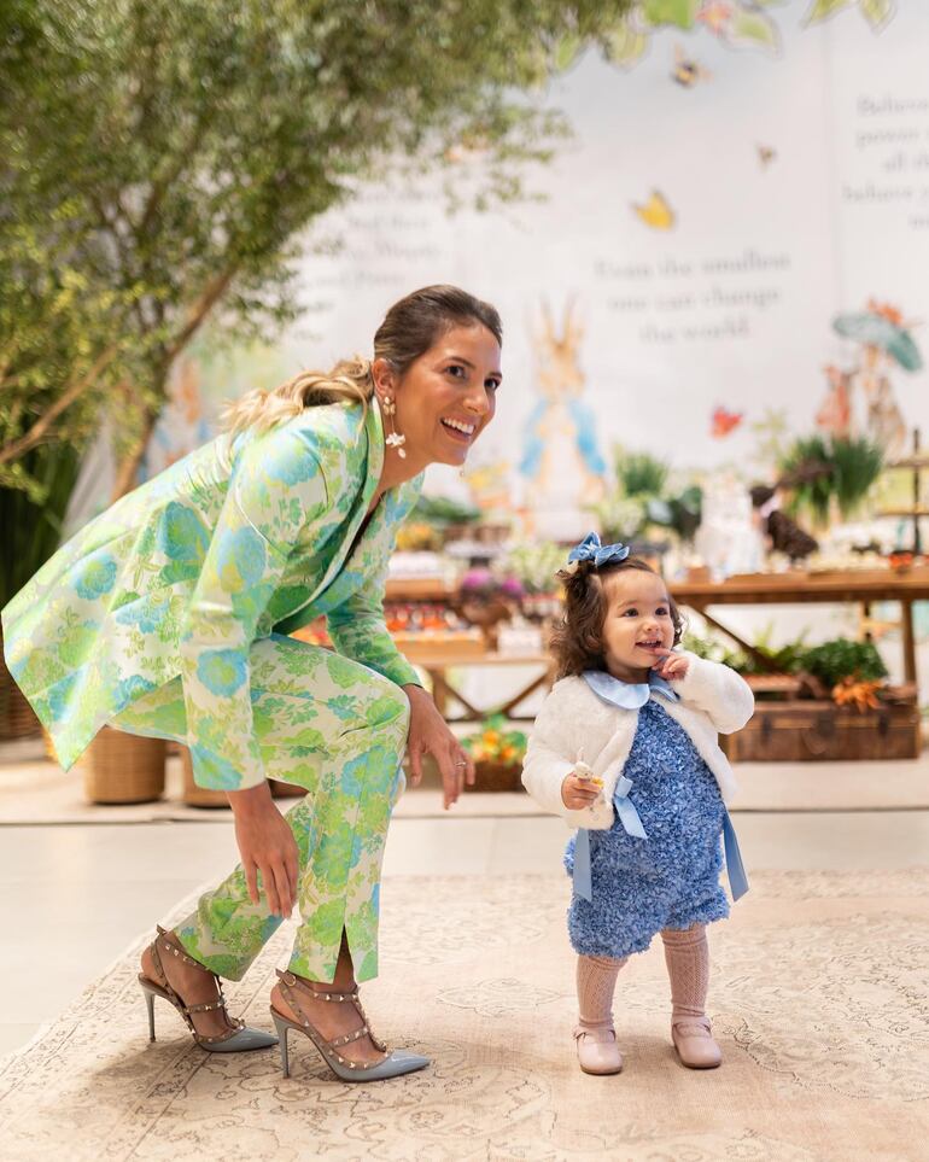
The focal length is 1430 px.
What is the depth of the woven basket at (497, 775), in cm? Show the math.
Edges: (471, 787), (523, 789)
True span ≈ 21.4 cm
Span in pixels = sqrt((523 - 471)^2 + (789 - 787)^2) = 52 px
Depth = focal length * true span / span in pixels = 1430 * 21.4 / 52 = 588.5 cm
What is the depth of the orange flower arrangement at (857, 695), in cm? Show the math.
Edges: (831, 695), (879, 695)
True span ≈ 21.8 cm
Span in pixels = 879 - 831 = 48 px
Depth = focal length * true span / span in pixels = 1430 * 21.8 / 48 = 649.5 cm
